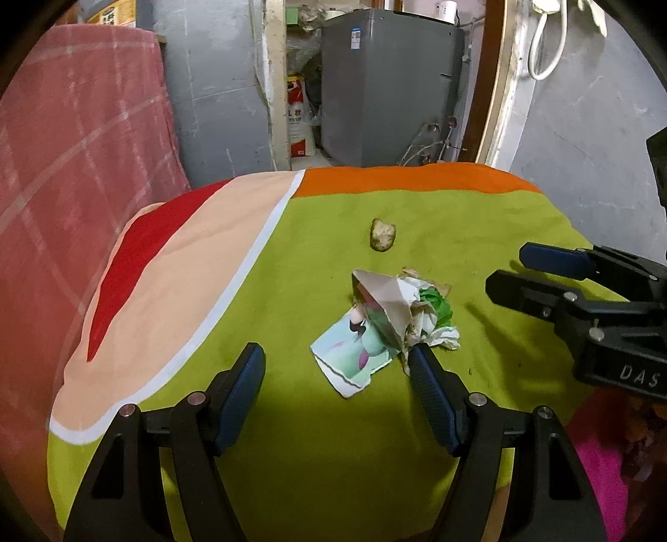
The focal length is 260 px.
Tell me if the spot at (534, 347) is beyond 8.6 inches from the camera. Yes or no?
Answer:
No
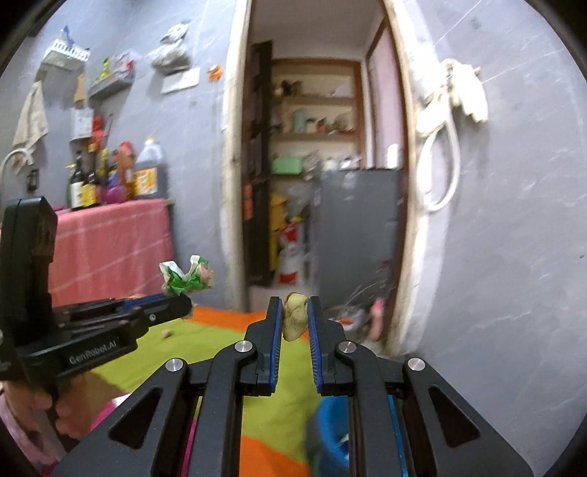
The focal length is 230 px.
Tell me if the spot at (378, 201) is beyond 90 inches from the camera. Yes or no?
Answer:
No
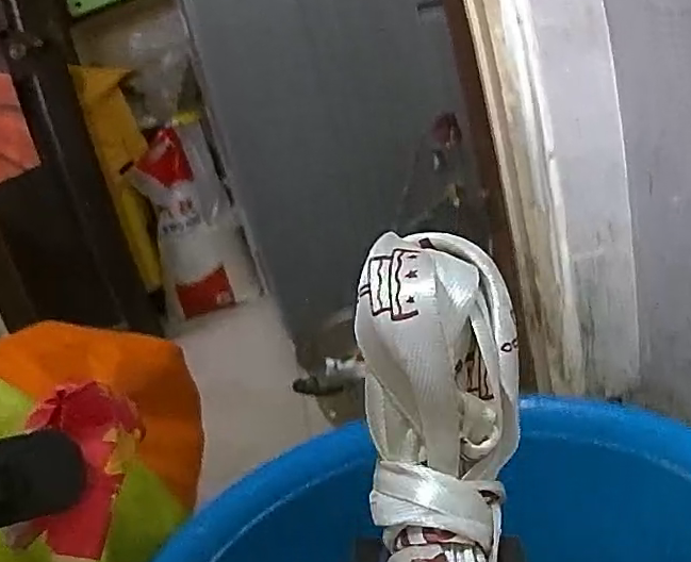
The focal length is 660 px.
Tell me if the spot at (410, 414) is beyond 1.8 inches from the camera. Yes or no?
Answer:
Yes
